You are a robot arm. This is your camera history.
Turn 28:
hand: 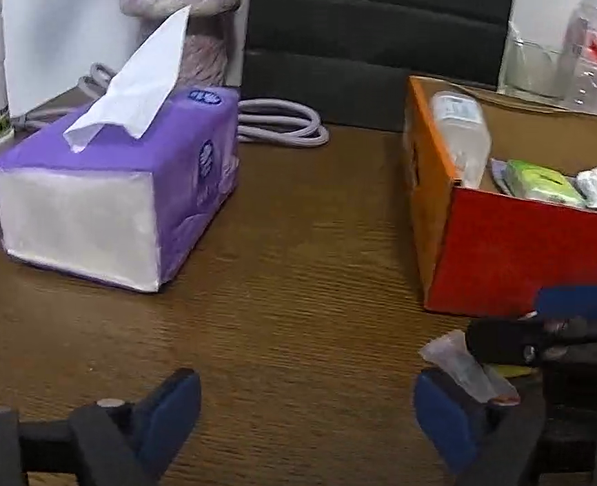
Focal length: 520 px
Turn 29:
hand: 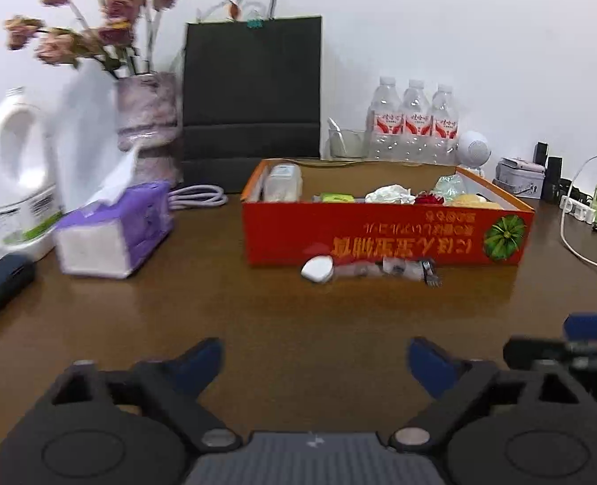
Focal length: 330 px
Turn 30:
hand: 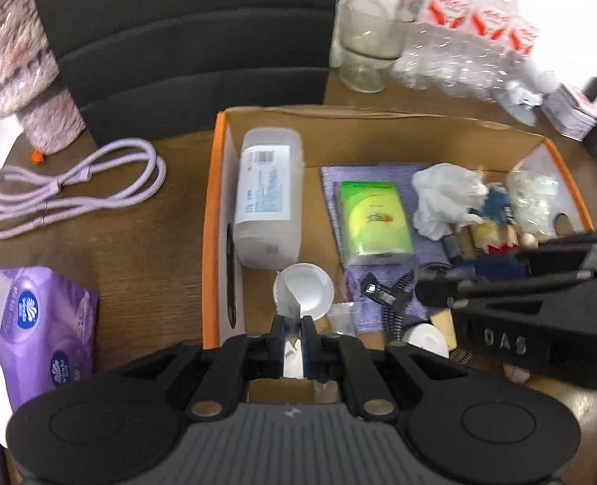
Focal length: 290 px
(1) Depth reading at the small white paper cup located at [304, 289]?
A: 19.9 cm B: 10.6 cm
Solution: A
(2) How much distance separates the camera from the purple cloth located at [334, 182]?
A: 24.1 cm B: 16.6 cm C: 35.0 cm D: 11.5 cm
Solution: A
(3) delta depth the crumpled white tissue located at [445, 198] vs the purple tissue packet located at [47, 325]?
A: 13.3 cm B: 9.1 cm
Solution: B
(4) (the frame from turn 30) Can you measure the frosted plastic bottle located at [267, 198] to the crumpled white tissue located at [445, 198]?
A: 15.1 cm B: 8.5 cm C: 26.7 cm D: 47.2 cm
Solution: A
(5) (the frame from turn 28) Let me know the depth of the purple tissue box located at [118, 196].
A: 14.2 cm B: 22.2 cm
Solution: B
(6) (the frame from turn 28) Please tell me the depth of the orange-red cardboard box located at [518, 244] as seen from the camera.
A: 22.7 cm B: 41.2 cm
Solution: A
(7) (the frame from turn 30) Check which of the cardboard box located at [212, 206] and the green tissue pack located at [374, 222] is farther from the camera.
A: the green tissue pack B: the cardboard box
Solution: A
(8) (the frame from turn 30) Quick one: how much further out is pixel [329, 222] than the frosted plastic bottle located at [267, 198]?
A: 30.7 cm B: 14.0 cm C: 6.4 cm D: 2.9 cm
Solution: C
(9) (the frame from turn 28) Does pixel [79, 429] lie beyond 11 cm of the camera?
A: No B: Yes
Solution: A
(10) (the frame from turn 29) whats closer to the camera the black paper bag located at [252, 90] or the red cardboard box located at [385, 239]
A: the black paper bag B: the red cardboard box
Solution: B
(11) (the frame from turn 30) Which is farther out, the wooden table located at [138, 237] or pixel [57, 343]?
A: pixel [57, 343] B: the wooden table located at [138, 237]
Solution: B
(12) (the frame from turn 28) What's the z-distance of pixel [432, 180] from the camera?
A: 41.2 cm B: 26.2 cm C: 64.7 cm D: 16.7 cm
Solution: B
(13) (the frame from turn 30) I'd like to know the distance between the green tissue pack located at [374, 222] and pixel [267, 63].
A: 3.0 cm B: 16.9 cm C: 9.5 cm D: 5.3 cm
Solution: B
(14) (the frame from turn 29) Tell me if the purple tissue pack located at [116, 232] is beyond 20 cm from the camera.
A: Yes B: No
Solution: A
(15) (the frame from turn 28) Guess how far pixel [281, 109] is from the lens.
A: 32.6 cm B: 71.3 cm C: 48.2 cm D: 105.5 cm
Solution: C
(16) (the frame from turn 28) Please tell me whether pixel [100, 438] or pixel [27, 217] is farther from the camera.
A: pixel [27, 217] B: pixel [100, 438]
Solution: A
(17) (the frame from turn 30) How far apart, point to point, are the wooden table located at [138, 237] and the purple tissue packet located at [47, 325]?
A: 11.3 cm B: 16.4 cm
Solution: A
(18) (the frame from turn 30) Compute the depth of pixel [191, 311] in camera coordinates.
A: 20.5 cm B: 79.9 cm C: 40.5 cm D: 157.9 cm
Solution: A
